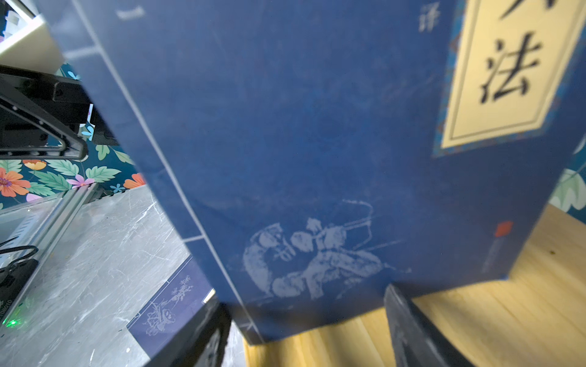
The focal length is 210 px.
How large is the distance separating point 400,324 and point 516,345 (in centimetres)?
6.0

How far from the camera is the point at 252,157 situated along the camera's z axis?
0.198 feet

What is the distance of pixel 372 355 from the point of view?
0.095m

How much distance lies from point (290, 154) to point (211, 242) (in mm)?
41

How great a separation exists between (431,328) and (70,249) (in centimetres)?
65.3

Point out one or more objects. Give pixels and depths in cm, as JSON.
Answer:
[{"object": "leaning blue book", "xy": [317, 143], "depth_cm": 6.1}]

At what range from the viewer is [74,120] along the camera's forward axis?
0.813 feet

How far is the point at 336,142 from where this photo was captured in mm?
62

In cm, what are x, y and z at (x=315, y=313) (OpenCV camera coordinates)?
(0.4, 6.1, 9.9)

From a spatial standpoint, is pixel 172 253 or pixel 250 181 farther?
pixel 172 253

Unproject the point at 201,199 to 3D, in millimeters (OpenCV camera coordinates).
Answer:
(-33, 7, 65)

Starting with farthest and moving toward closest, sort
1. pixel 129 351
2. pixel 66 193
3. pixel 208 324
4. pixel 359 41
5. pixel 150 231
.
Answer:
1. pixel 66 193
2. pixel 150 231
3. pixel 129 351
4. pixel 208 324
5. pixel 359 41

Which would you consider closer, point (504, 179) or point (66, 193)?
point (504, 179)

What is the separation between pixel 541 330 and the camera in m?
0.094

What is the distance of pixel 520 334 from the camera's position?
0.094m

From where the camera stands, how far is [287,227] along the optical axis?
2.87 inches

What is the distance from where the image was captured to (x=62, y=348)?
0.303 metres
